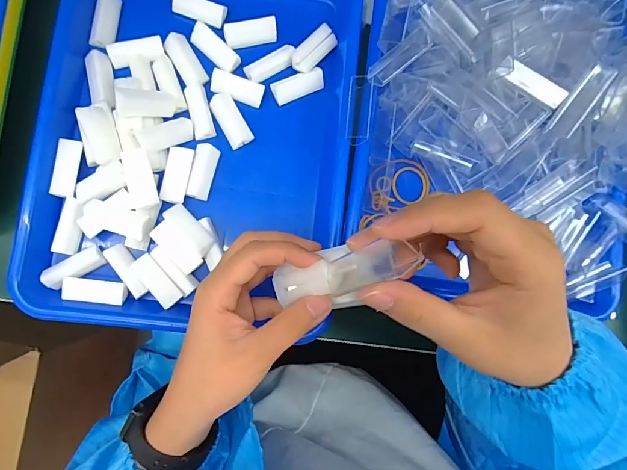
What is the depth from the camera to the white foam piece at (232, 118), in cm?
33.3
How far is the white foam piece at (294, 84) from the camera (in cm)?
34.1
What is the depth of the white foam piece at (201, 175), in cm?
32.3
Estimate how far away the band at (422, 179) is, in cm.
34.9
